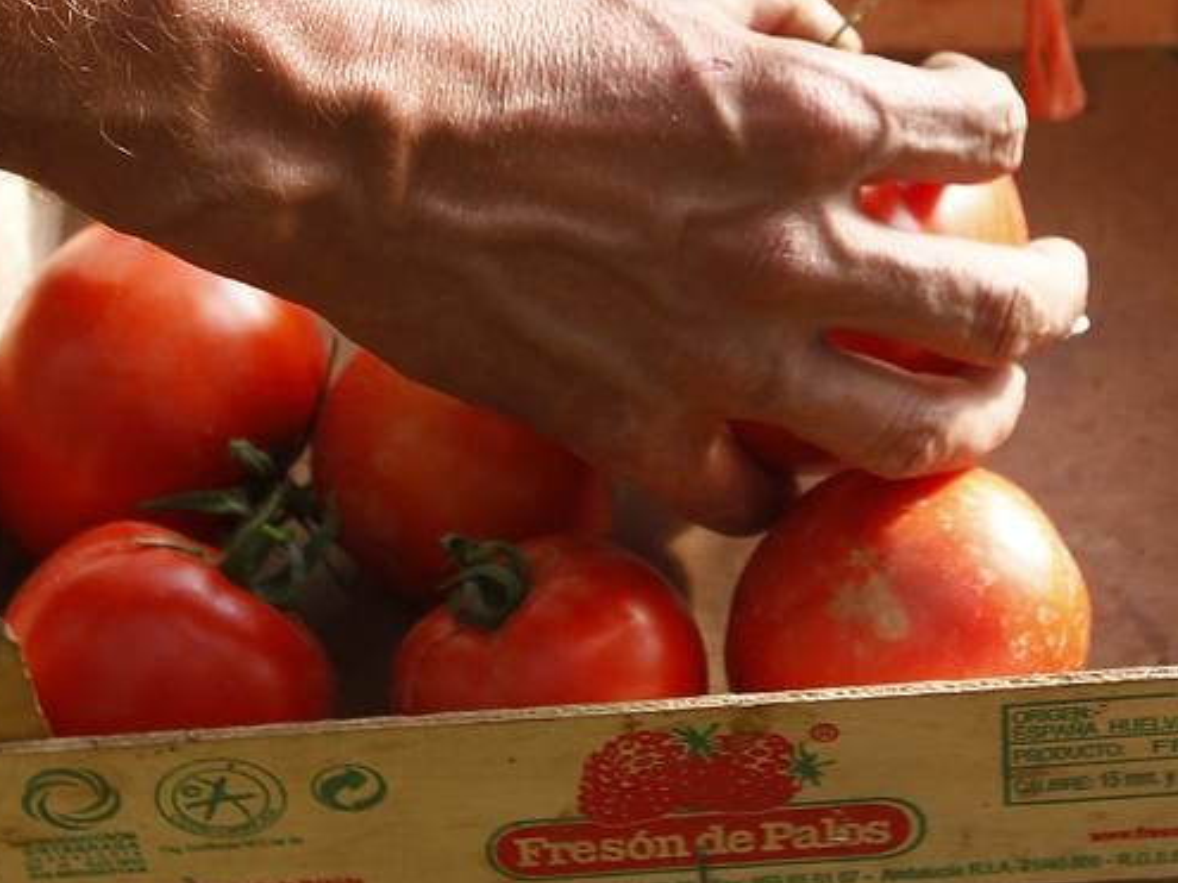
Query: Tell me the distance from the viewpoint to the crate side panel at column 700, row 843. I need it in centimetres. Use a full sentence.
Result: The z-distance from the camera to the crate side panel at column 700, row 843 is 91.7 cm.
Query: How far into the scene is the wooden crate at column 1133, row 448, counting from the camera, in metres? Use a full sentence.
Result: The wooden crate at column 1133, row 448 is at a depth of 1.049 m.
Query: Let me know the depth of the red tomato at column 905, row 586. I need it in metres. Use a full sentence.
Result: Seen from the camera, the red tomato at column 905, row 586 lies at a depth of 0.940 m.
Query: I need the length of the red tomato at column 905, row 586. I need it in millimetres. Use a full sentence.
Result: The physical length of the red tomato at column 905, row 586 comes to roughly 71 mm.
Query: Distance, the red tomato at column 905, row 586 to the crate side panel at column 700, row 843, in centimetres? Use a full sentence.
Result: The real-world distance between the red tomato at column 905, row 586 and the crate side panel at column 700, row 843 is approximately 6.7 cm.
